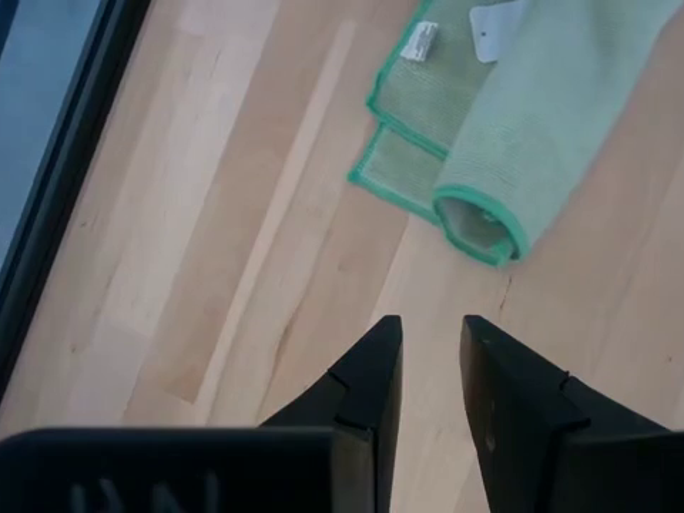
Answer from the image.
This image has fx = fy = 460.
Could you estimate how far point 352,409 is from the camera? Reply in plain English. About 64mm from the camera.
Looking at this photo, what's the depth of point 238,103? Reply in plain English. Somewhere near 335mm.
Tell me how far into the scene point 147,180 sits, measured from the camera. Reply in plain English. Looks like 351mm.
what depth is point 257,170 at
Reply in plain English. Somewhere near 329mm.
what depth is point 372,140 at
Reply in plain English. 307mm or so.
What distance is there between point 147,180 and point 257,170? Reply in plain English. ~85mm
Measure point 372,140 to point 118,103, straight line. Reply in plain English. Close to 197mm.
How far does the camera sit from point 118,103? Reply in plain English. Roughly 361mm.
